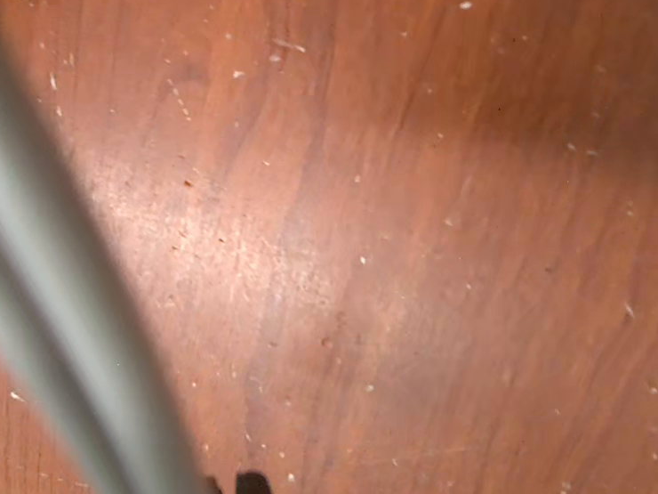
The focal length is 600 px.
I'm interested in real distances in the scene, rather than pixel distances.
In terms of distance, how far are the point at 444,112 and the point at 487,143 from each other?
0.039 feet

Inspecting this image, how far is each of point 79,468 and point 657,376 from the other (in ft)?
0.595

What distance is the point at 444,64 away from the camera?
0.140 metres

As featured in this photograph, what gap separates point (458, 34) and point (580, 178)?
4.1 cm

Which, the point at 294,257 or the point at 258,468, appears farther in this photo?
the point at 258,468

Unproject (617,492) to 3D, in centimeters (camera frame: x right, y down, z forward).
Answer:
(7.1, 5.7, 17.6)

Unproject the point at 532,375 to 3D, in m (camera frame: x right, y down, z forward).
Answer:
(0.049, 0.029, 0.167)

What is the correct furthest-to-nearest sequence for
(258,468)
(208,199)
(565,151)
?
(258,468) → (208,199) → (565,151)

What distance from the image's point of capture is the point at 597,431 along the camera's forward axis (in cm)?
17.0

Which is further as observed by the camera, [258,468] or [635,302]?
[258,468]

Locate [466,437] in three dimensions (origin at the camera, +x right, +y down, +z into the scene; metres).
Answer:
(0.035, 0.047, 0.178)

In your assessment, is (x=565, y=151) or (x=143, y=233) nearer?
(x=565, y=151)

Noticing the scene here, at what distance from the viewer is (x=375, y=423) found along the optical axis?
0.182 metres

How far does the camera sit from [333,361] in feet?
0.580

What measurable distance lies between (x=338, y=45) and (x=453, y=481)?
0.118 meters

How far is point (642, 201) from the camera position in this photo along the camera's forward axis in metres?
0.145

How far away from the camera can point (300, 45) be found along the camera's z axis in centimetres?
14.3

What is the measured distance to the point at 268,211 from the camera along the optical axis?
162mm

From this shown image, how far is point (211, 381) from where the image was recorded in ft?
0.616

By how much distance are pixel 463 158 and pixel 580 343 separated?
0.168 ft

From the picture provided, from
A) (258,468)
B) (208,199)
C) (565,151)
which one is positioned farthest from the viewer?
(258,468)

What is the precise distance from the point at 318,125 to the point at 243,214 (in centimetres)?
3.2

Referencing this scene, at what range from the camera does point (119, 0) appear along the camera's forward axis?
14.5 centimetres
